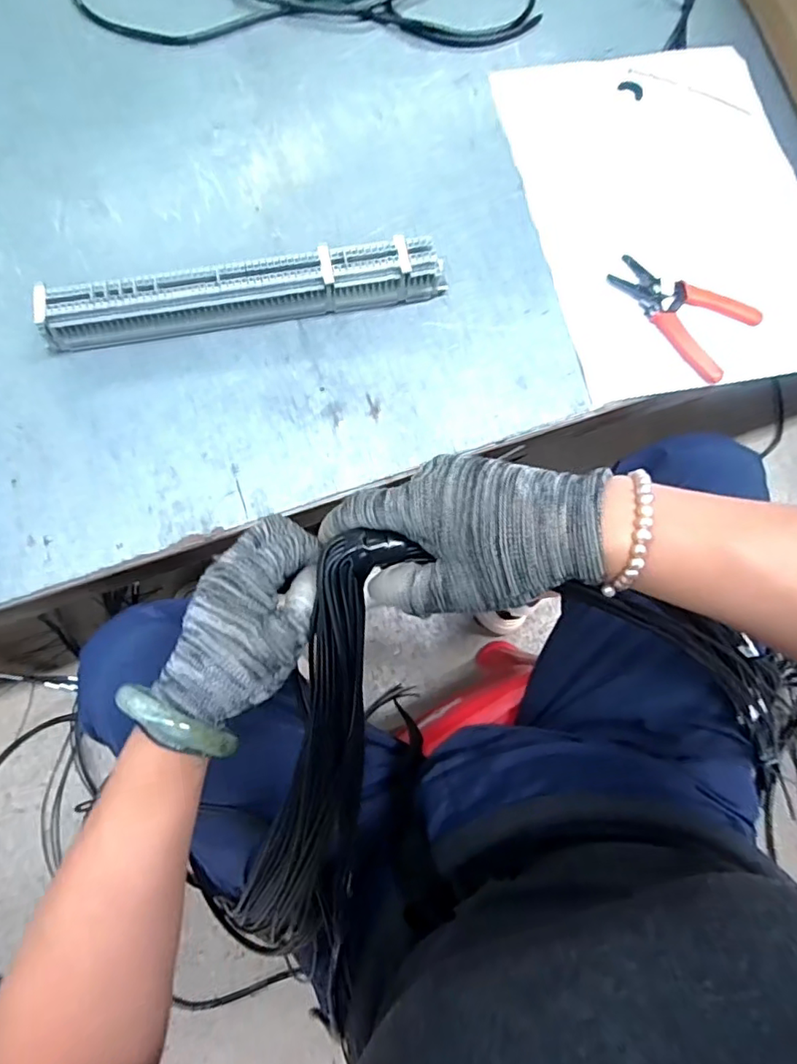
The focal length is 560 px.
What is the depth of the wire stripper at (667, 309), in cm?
56.2
